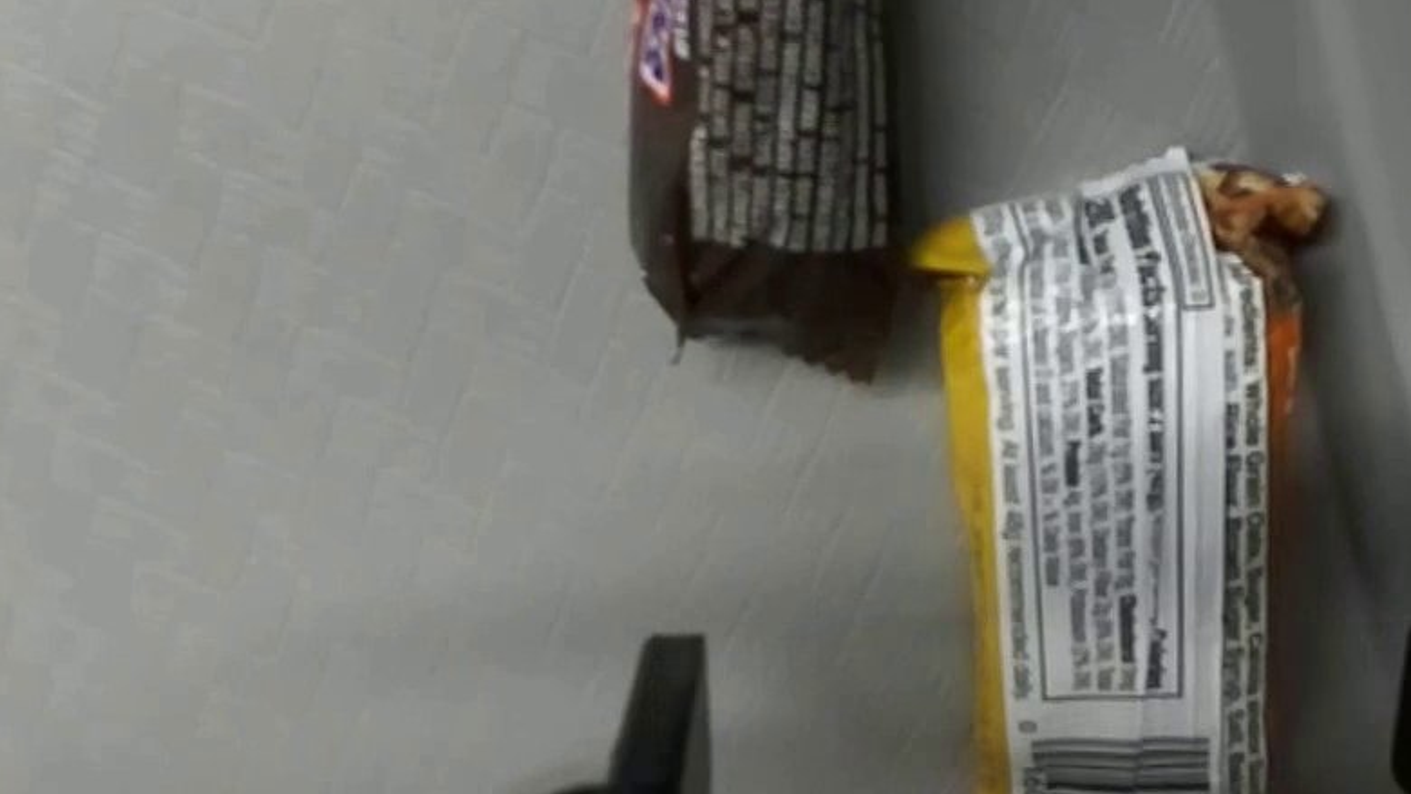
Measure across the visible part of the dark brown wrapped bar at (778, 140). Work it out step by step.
Physical size ≈ 3.2 cm
Opposite edges: (630, 140), (894, 140)
Apparent size = 894 − 630 = 264 px
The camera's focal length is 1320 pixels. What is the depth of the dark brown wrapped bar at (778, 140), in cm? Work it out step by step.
Distance = focal length × physical size ÷ apparent size = 1320 × 3.2 ÷ 264 = 16.0 cm
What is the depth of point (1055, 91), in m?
0.17
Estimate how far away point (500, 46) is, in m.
0.17
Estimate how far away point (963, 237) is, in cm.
16.5
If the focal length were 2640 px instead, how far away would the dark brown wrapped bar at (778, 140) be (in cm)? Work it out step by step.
Distance = focal length × physical size ÷ apparent size = 2640 × 3.2 ÷ 264 = 32.0 cm
